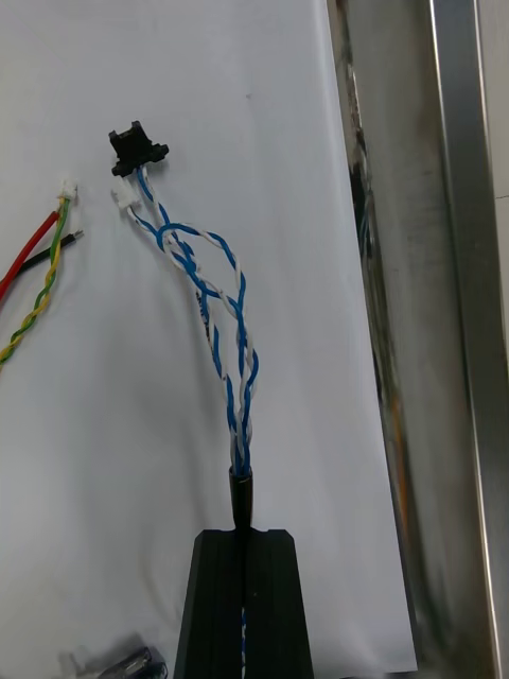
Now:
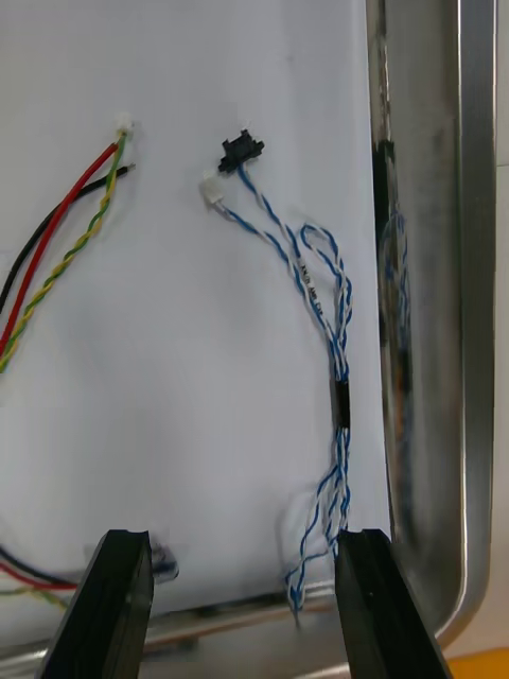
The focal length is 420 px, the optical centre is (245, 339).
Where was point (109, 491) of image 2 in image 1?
[84, 590]
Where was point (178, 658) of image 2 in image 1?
out of view
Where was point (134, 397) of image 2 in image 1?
[103, 485]
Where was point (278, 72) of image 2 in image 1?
[237, 116]
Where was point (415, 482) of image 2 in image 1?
[431, 558]
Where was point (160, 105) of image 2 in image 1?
[106, 163]
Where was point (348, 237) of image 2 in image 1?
[332, 290]
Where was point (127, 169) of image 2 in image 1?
[74, 236]
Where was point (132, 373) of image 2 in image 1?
[98, 460]
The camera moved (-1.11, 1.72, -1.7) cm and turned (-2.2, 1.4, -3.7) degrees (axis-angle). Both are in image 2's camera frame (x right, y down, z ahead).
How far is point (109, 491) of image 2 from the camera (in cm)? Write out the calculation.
In image 1: (84, 590)
Lens distortion: small
With the camera's turn undone = (84, 590) rotated by (2.2, -1.4, 3.7) degrees = (60, 560)
Disparity in y = 560 - 491 = 69 px
Pixels from centre = 560 - 339 = 221 px
Depth = (focal length * move down - pixels from centre * move ahead) / disparity = (420 * 1.72 - 221 * (-1.7)) / 69 = (722.4 - (-375.7)) / 69 = 1098.1 / 69 = 15.9 cm
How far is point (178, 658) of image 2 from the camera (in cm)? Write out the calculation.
In image 1: out of view, so can't triangulate
Depth ≈ 16.0 cm
